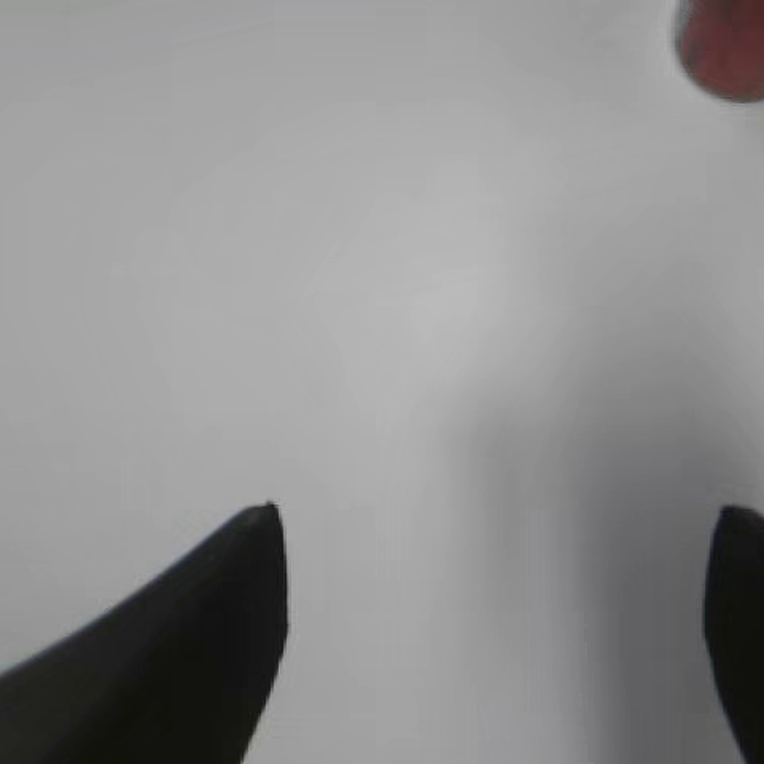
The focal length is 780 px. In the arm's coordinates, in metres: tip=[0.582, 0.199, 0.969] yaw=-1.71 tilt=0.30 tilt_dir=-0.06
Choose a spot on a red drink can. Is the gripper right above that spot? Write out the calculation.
Red drink can: pixel (744, 48)
Going straight down, the gripper lands at: (500, 407)
Gap right in the image ~ 0.081 m
Gap up in the image ~ 0.128 m
Image right, in the arm's axes = (cos(yaw), sin(yaw)) = (cos(-1.71), sin(-1.71)) = (-0.139, -0.990)
Image up, in the arm's axes = (-sin(yaw), cos(yaw)) = (0.990, -0.139)
Move = gap right * image right + gap up * image up = 0.081 * (-0.139, -0.990) + 0.128 * (0.990, -0.139) = (0.115, -0.098) m
Target = tip + move = (0.582, 0.199) + (0.115, -0.098) = (0.697, 0.101) m
Distance to move = sqrt(0.115**2 + (-0.098)**2) = 0.151 m
Lined up (within 0.02 m)? 0.151 >= 0.02, so no
